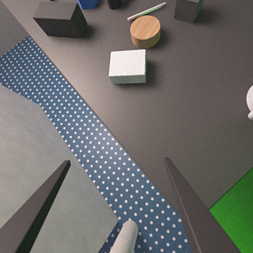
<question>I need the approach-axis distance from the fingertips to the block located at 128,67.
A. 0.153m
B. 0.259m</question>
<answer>A.</answer>
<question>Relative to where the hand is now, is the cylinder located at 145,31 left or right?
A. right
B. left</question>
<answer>A.</answer>
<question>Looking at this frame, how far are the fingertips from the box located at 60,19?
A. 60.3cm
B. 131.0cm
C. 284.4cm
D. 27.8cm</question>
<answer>D.</answer>
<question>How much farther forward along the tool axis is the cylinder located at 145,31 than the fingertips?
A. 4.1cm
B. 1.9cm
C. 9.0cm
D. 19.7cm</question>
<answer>D.</answer>
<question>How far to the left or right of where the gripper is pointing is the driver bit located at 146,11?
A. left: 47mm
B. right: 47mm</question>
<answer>B.</answer>
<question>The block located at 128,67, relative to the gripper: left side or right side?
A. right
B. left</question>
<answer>A.</answer>
